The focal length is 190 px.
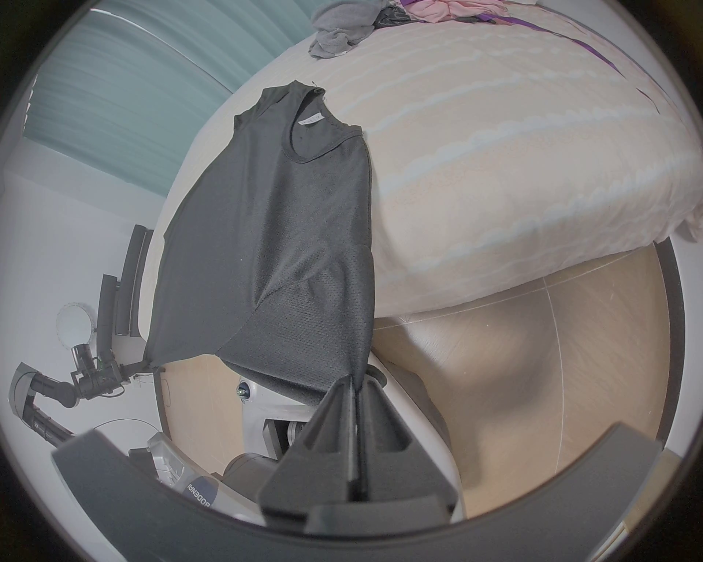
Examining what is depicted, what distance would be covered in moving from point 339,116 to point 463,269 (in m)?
0.223

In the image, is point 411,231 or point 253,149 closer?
point 411,231

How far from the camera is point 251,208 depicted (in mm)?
206

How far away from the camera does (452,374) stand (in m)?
0.411

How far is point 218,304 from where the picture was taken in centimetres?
21.3

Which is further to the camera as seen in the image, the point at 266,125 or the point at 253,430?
the point at 253,430

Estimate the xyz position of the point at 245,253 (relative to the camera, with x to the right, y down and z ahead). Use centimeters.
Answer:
(-11.9, -3.0, 19.6)

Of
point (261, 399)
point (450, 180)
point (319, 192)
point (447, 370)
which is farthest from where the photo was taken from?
point (447, 370)

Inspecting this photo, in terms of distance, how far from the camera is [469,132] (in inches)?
4.40

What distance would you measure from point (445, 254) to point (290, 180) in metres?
0.167

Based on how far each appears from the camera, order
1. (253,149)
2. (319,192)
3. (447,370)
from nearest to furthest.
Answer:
(319,192) → (253,149) → (447,370)

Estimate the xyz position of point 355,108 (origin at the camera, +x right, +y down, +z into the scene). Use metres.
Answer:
(0.005, -0.204, 0.178)

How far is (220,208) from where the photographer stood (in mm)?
253

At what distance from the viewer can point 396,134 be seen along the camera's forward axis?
5.60 inches

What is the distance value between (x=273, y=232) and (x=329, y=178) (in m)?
0.075

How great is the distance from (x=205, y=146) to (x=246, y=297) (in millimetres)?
776

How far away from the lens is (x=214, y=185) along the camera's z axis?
291 millimetres

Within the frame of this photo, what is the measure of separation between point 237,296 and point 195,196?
0.341 meters

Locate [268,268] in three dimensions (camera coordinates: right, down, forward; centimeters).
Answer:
(-7.8, -1.1, 17.1)

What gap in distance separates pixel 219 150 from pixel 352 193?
1.663ft

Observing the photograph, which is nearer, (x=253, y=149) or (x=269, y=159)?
(x=269, y=159)

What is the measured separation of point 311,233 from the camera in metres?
0.156

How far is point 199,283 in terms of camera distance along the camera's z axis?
9.52 inches
